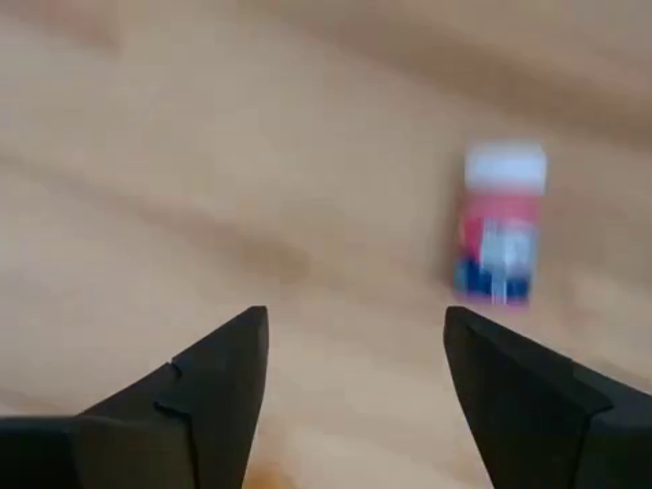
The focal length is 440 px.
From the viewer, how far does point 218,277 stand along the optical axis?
0.806 ft

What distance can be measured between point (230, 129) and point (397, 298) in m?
0.13

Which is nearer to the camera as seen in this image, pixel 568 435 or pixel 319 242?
pixel 568 435

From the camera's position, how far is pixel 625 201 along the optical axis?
0.25 metres

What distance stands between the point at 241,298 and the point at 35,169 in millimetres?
133

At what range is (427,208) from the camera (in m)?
0.25

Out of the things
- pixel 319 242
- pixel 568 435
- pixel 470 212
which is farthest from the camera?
pixel 319 242

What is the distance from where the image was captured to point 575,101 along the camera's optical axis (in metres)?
0.24

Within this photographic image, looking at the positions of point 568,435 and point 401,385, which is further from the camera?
point 401,385

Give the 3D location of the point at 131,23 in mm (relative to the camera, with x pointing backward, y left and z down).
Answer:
(-234, 105, -119)

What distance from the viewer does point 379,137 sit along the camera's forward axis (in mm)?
242

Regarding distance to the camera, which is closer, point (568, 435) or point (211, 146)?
point (568, 435)

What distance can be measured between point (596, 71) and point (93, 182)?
0.28m

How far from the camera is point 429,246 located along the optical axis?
0.25m

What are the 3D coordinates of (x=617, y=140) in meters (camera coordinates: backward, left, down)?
(-0.246, -0.162, -0.058)

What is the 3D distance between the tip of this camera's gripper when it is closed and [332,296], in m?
0.14

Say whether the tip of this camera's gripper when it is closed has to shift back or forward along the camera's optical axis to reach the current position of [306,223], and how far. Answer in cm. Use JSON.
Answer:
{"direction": "forward", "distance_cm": 13.5}

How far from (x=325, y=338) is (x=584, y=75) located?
0.20 m

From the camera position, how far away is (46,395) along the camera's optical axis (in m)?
0.25

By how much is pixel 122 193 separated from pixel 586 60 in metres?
0.27

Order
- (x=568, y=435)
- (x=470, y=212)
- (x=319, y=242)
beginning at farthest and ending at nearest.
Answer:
(x=319, y=242) > (x=470, y=212) > (x=568, y=435)

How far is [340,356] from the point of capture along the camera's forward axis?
0.25 meters

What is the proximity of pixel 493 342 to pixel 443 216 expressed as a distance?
17.0 centimetres

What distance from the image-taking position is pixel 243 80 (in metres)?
0.24

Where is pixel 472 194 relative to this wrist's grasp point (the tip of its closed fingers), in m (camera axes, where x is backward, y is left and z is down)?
(-0.120, -0.067, -0.045)

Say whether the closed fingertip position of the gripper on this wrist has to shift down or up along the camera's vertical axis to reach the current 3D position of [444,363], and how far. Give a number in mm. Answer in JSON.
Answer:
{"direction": "down", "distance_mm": 49}

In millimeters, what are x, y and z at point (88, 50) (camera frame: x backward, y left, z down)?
(-234, 128, -104)
